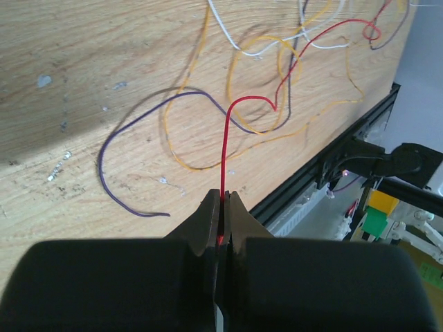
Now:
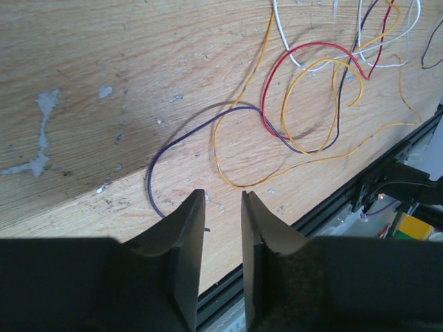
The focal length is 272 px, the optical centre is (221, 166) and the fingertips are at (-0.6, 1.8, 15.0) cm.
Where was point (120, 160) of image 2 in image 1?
[69, 147]
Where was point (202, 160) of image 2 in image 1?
[154, 144]
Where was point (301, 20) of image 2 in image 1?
[240, 5]
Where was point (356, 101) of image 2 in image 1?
[308, 82]
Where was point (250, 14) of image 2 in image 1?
[187, 1]
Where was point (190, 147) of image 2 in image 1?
[140, 132]
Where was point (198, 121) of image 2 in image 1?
[145, 107]
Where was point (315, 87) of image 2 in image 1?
[263, 70]
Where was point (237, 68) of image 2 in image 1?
[179, 54]
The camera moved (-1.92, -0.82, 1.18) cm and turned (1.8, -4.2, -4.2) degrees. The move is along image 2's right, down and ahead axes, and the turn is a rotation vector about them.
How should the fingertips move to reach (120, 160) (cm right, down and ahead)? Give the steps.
Match in image 1: (69, 147)
Lens distortion: small
Corrected for the turn = (69, 147) rotated by (-1.8, 4.2, 4.2) degrees = (96, 146)
Disparity in x = 96 - 120 = -24 px
Pixels from centre = 96 - 221 = -125 px
Depth = (focal length * move right - pixels from centre * move ahead) / disparity = (272 * (-1.92) - (-125) * 1.18) / (-24) = (-522.24 - (-147.5)) / (-24) = -374.74 / (-24) = 15.6 cm
Right of the camera = (x - centre x) * depth / focal length = (120 - 221) * 15.6 / 272 = -5.8 cm
Down from the camera = (y - centre y) * depth / focal length = (160 - 166) * 15.6 / 272 = -0.3 cm
From the fingertips = (right, down, depth) - fingertips = (-5.8, -0.3, 15.6) - (-0.6, 1.8, 15.0) = (-5.2, -2.1, 0.6) cm
Between the fingers? no
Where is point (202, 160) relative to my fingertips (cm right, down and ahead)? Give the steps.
Match in image 1: (154, 144)
Lens distortion: small
Corrected for the turn = (154, 144) rotated by (-1.8, 4.2, 4.2) degrees = (176, 149)
Disparity in x = 176 - 202 = -26 px
Pixels from centre = 176 - 221 = -45 px
Depth = (focal length * move right - pixels from centre * move ahead) / disparity = (272 * (-1.92) - (-45) * 1.18) / (-26) = (-522.24 - (-53.1)) / (-26) = -469.14 / (-26) = 18.0 cm
Right of the camera = (x - centre x) * depth / focal length = (202 - 221) * 18.0 / 272 = -1.3 cm
Down from the camera = (y - centre y) * depth / focal length = (160 - 166) * 18.0 / 272 = -0.4 cm
From the fingertips = (right, down, depth) - fingertips = (-1.3, -0.4, 18.0) - (-0.6, 1.8, 15.0) = (-0.7, -2.2, 3.0) cm
Between the fingers? no
